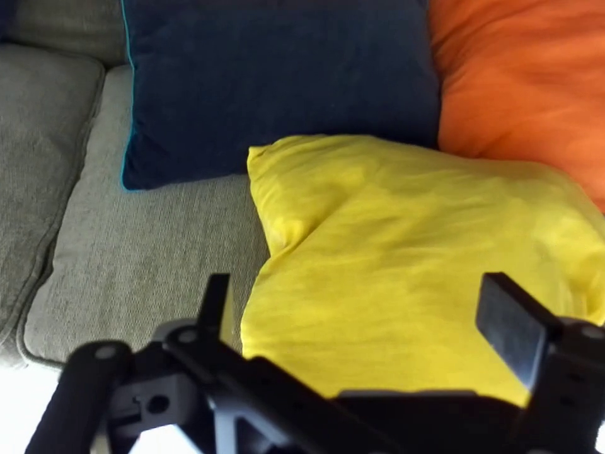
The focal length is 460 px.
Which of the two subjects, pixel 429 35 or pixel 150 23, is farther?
pixel 429 35

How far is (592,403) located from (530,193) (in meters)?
0.40

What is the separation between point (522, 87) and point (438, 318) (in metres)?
0.32

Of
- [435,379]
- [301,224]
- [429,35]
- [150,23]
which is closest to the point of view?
[435,379]

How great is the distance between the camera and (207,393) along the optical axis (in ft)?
0.32

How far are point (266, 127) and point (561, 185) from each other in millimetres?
315

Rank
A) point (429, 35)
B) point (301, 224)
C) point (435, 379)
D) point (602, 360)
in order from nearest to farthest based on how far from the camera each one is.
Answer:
point (602, 360), point (435, 379), point (301, 224), point (429, 35)

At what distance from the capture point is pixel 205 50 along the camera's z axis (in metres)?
0.52

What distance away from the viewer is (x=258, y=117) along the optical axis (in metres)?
0.53

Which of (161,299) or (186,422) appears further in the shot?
(161,299)

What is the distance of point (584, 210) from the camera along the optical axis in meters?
0.48

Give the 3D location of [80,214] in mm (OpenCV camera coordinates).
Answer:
(-290, -17, 585)

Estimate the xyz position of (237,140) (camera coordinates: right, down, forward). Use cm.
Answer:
(-7.7, -10.1, 54.0)

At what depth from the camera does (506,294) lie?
14.6 centimetres

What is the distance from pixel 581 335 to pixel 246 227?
1.560ft

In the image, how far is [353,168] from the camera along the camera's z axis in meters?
0.48

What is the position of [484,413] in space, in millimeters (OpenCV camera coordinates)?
(35, 37, 93)

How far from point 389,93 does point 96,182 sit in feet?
1.29

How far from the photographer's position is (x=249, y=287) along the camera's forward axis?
1.826ft

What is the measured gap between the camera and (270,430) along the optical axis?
81mm

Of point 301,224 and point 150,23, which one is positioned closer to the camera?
point 301,224

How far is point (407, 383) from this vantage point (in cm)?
38.9

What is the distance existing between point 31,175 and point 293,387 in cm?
60.9
